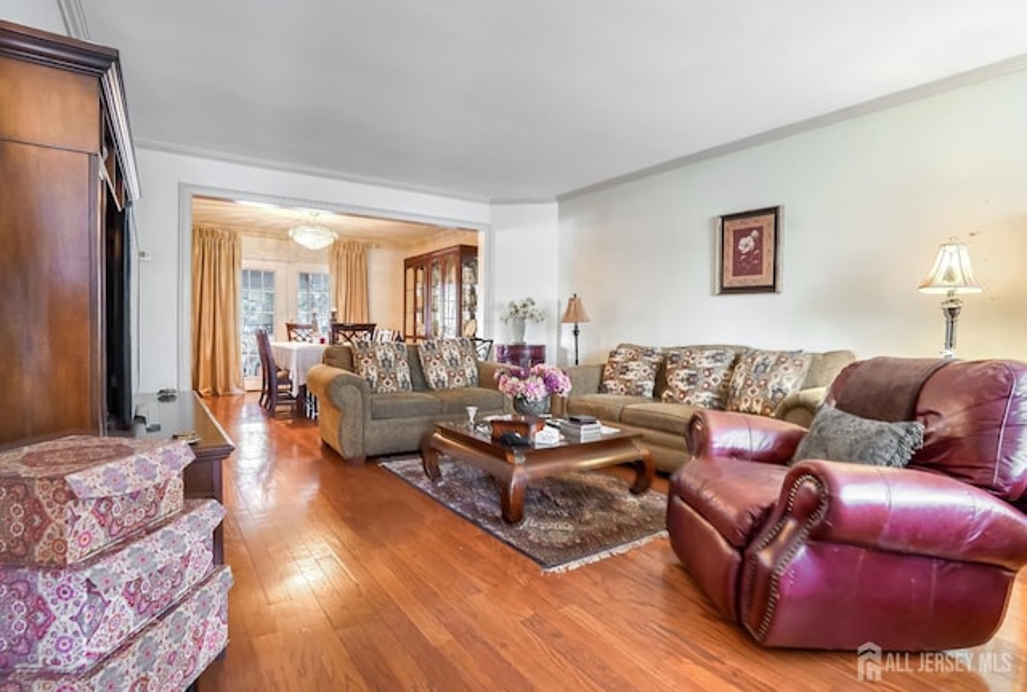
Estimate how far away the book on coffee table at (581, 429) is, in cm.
296.5
